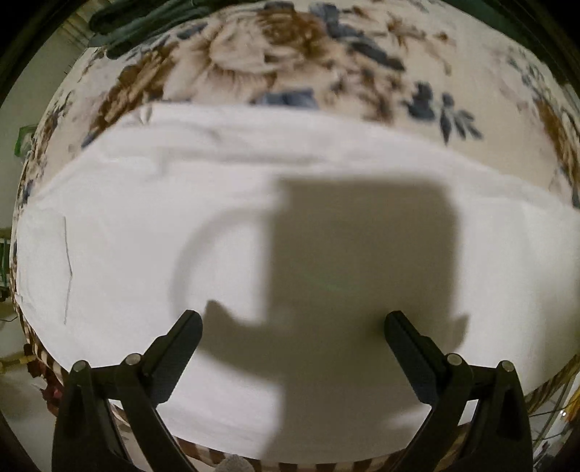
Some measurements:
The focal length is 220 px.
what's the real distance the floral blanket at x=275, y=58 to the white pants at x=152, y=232 ~16.0 cm
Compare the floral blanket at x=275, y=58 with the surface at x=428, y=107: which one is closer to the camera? The surface at x=428, y=107
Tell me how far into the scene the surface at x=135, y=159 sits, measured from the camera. ~13.2 cm
